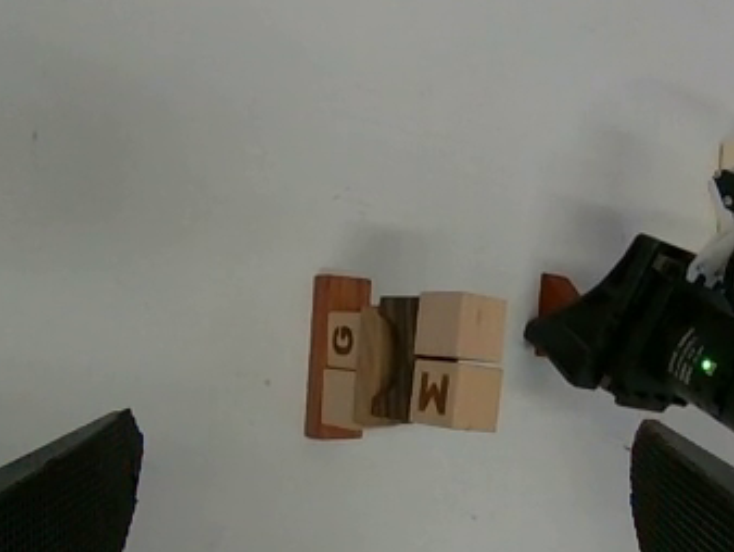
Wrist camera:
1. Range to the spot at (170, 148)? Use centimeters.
42.3
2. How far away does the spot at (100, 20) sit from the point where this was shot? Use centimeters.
40.3
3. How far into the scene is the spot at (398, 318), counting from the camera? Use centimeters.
41.3
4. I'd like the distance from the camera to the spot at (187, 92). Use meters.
0.429
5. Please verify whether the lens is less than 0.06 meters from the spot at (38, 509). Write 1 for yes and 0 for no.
0
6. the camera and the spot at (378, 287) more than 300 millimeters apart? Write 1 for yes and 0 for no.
1
